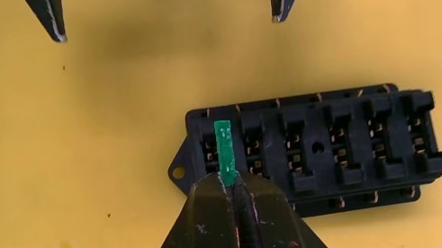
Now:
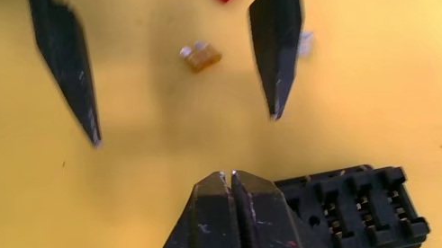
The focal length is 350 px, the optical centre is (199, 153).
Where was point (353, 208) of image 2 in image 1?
[364, 136]
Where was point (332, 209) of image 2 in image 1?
[340, 136]
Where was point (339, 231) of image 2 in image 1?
[345, 160]
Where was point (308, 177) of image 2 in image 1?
[319, 95]
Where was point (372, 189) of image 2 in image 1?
[391, 115]
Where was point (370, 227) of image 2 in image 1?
[380, 158]
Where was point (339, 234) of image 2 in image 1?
[344, 163]
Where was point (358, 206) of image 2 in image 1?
[371, 133]
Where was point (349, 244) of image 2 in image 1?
[353, 177]
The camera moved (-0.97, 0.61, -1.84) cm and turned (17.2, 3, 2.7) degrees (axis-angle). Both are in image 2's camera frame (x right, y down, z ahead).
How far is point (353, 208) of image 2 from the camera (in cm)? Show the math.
Same point in image 1: (364, 136)
Lens distortion: small
With the camera's turn undone = (364, 136) rotated by (-17.2, -3, -2.7) degrees = (348, 235)
Shift in y = 235 - 208 = 27 px
Pixels from centre = 235 - 153 = 82 px
Depth = (focal length * move down - pixels from centre * move ahead) / shift = (350 * 0.61 - 82 * (-1.84)) / 27 = (213.5 - (-150.88)) / 27 = 364.38 / 27 = 13.5 cm
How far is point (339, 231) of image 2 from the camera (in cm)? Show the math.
Same point in image 1: (345, 160)
Lens distortion: small
With the camera's turn undone = (345, 160) rotated by (-17.2, -3, -2.7) degrees = (333, 261)
Shift in y = 261 - 231 = 30 px
Pixels from centre = 261 - 153 = 108 px
Depth = (focal length * move down - pixels from centre * move ahead) / shift = (350 * 0.61 - 108 * (-1.84)) / 30 = (213.5 - (-198.72)) / 30 = 412.22 / 30 = 13.7 cm
